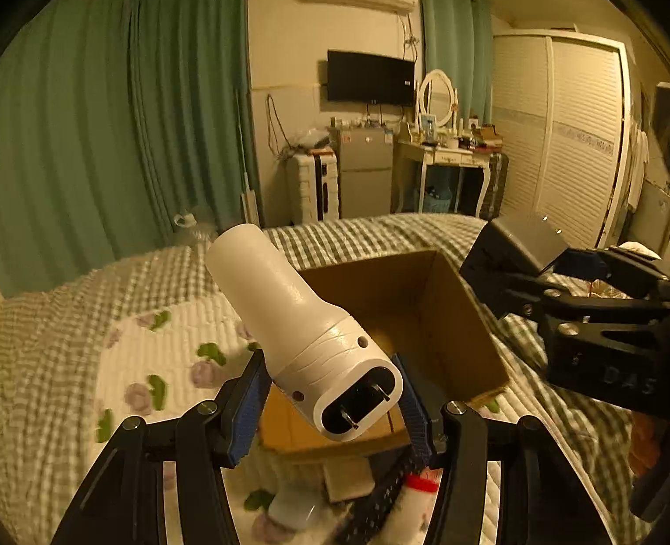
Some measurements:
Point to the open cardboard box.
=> (428, 294)
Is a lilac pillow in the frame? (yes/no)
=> No
